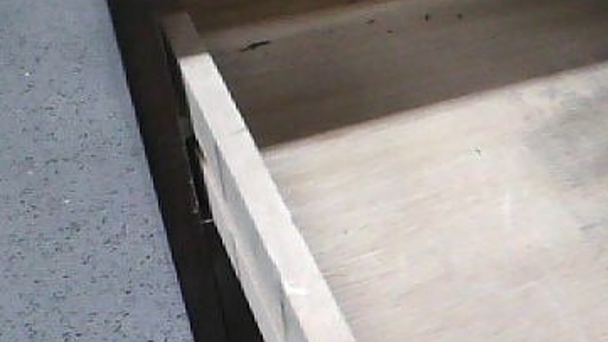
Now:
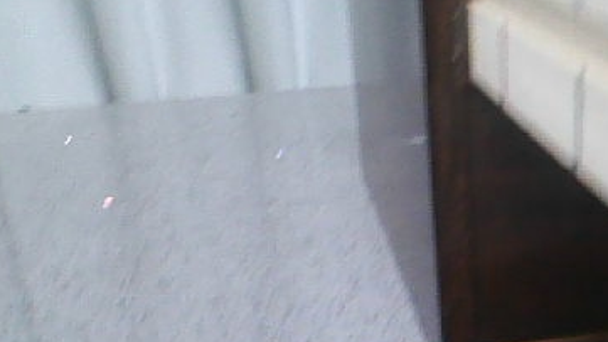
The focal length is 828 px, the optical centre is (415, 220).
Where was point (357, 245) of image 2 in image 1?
[127, 228]
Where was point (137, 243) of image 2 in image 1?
out of view
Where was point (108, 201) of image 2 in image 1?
out of view
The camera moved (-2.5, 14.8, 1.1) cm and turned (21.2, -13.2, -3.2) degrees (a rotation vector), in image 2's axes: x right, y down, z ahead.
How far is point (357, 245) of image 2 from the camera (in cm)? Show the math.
Match in image 1: (127, 228)
Lens distortion: small
With the camera's turn undone = (127, 228) rotated by (-21.2, 13.2, 3.2) degrees = (309, 531)
Shift in y = 531 − 245 = 286 px
Pixels from centre = 531 − 220 = 311 px
Depth = (focal length × move down − pixels from centre × move ahead) ÷ shift = (828 × 14.8 − 311 × 1.1) ÷ 286 = (12254.4 − 342.1) ÷ 286 = 11912.3 ÷ 286 = 41.7 cm
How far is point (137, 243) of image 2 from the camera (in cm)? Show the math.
Match in image 1: out of view, so can't triangulate
Depth by eye ≈ 43.3 cm
